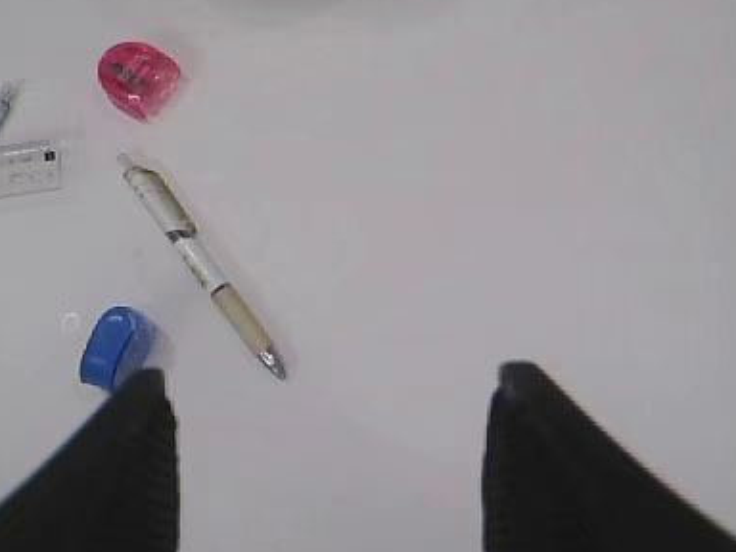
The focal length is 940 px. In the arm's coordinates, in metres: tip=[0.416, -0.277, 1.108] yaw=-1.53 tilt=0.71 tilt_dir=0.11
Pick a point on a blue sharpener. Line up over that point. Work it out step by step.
Blue sharpener: at (121, 342)
Where the gripper would land: (359, 448)
Error right in the picture ~ -0.108 m
Error up in the picture ~ 0.048 m
Picture right, in the arm's axes = (cos(yaw), sin(yaw)) = (cos(-1.53), sin(-1.53)) = (0.041, -0.999)
Picture up, in the arm's axes = (-sin(yaw), cos(yaw)) = (0.999, 0.041)
Move = error right * picture right + error up * picture up = -0.108 * (0.041, -0.999) + 0.048 * (0.999, 0.041) = (0.044, 0.110) m
New position = tip + move = (0.416, -0.277) + (0.044, 0.110) = (0.460, -0.167) m
Length of the move = sqrt(0.044**2 + 0.110**2) = 0.118 m
Already lined up (within 0.02 m)? 0.118 >= 0.02, so no
